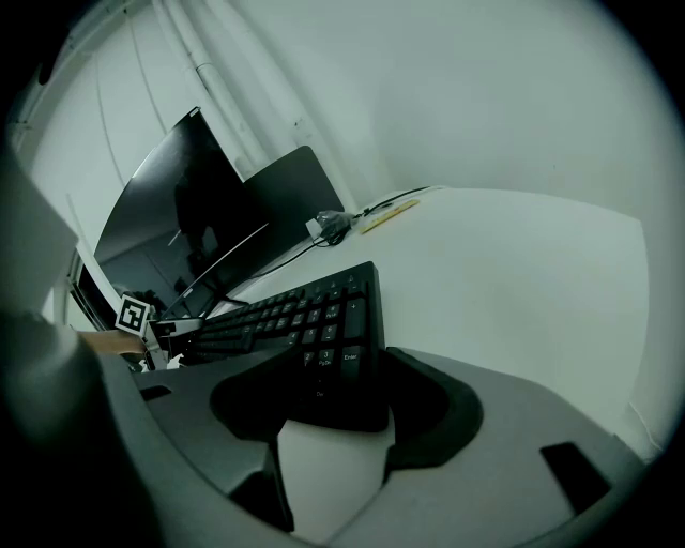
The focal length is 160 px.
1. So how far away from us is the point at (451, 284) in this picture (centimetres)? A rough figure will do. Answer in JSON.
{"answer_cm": 13}
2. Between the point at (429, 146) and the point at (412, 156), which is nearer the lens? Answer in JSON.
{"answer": "point at (429, 146)"}
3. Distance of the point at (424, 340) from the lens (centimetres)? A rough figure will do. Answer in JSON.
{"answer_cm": 11}
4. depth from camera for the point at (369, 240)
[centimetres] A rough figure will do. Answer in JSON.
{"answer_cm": 29}
